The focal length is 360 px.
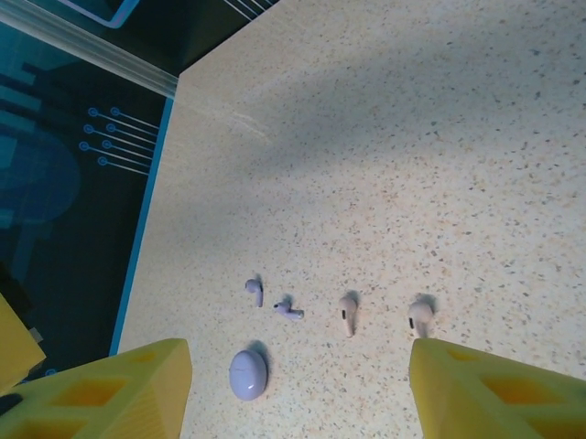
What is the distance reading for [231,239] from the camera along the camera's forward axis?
0.473 metres

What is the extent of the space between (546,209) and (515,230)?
0.068ft

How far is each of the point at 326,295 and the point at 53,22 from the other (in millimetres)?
729

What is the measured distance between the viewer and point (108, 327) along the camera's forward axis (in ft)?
2.471

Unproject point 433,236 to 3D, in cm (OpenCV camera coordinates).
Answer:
(10.4, 1.0, 26.7)

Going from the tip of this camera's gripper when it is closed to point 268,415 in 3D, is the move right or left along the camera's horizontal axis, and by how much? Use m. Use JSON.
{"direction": "left", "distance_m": 0.027}

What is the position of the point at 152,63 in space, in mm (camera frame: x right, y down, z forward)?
(-307, -346, 769)

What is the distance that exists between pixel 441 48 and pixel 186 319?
453 mm

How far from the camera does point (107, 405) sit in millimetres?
61

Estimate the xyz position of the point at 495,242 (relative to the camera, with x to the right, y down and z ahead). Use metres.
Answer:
(0.132, 0.013, 0.233)

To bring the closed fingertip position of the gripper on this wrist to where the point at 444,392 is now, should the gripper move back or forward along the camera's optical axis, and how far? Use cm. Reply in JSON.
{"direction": "back", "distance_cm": 2.0}

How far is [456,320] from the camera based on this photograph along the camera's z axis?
0.791ft

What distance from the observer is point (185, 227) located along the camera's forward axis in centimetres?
58.4

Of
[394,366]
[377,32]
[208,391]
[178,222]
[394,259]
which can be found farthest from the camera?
[178,222]

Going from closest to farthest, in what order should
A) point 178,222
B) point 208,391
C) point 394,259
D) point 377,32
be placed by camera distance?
point 394,259
point 377,32
point 208,391
point 178,222

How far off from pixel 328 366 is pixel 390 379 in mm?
62

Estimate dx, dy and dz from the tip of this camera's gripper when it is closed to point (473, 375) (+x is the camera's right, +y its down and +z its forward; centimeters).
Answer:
(3.4, -0.5, -2.4)

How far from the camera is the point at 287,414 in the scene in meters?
0.333

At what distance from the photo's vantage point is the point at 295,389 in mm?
333

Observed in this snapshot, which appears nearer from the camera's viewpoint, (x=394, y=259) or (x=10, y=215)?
(x=394, y=259)

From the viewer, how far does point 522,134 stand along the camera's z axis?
0.776 ft

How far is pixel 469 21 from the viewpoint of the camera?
0.284 metres

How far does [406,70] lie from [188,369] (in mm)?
315

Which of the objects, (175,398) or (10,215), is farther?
(10,215)

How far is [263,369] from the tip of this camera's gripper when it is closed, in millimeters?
291

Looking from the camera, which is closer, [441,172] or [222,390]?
[441,172]

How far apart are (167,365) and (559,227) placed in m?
0.229
